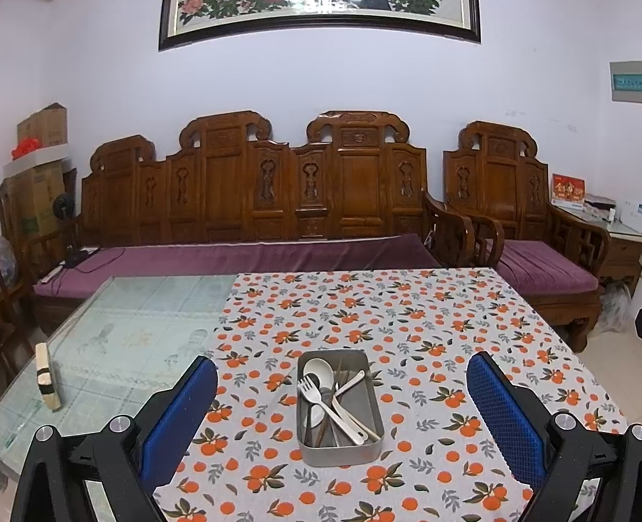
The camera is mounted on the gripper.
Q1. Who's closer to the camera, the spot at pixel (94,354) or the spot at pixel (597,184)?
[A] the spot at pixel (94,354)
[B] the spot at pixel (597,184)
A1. A

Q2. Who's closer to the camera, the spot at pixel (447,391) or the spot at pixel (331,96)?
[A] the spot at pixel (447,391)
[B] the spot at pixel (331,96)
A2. A

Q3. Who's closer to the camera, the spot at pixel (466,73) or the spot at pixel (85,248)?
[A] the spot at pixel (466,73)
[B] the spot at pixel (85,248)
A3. A

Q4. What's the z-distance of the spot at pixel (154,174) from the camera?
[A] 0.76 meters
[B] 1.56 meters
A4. B

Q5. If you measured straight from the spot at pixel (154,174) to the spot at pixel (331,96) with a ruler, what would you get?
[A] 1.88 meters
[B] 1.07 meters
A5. B

